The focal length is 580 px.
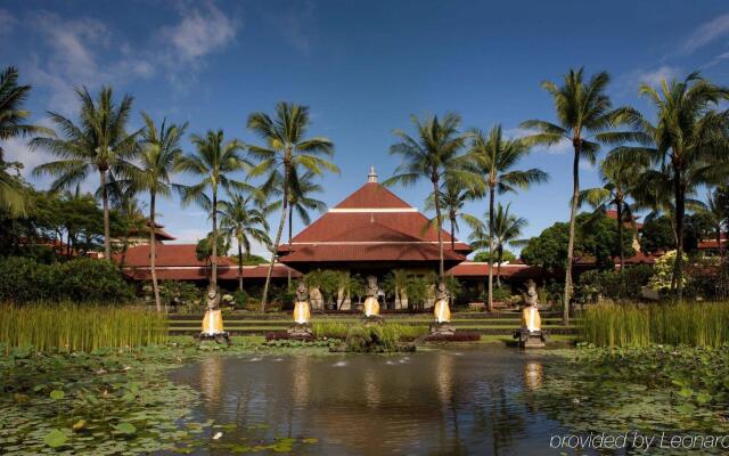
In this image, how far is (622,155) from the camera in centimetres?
2556

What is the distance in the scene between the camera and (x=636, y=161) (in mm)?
25641

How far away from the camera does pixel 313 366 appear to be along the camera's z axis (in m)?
12.0

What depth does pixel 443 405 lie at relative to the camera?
24.8 ft

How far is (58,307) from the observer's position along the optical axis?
50.0 feet

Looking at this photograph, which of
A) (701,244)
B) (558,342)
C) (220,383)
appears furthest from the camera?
(701,244)

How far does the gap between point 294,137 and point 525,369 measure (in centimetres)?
2311

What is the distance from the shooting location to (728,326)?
13797 mm

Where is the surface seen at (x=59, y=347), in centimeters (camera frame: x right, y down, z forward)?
(-698, 273, 1329)

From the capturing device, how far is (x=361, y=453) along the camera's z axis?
527 cm

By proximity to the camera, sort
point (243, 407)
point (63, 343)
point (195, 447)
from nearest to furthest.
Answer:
point (195, 447) < point (243, 407) < point (63, 343)

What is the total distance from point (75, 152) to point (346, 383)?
82.2ft

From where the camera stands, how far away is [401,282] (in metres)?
30.8

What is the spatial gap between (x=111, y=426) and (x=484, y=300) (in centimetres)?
3288

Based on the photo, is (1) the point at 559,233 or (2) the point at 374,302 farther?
(1) the point at 559,233

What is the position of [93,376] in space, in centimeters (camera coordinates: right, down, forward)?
(-451, 248, 967)

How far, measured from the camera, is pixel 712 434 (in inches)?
226

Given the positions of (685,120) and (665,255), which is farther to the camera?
(665,255)

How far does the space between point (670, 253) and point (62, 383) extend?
3747cm

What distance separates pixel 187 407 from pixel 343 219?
31.9 metres

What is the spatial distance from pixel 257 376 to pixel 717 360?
859 cm

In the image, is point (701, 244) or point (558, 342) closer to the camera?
point (558, 342)

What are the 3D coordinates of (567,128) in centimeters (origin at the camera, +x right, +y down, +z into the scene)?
(912, -447, 2602)
